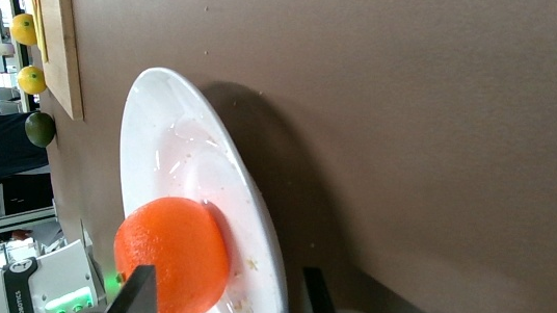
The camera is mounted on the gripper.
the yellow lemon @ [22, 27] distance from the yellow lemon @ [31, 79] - 137 mm.
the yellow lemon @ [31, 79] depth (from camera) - 938 mm.
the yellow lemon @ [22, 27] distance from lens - 846 mm.
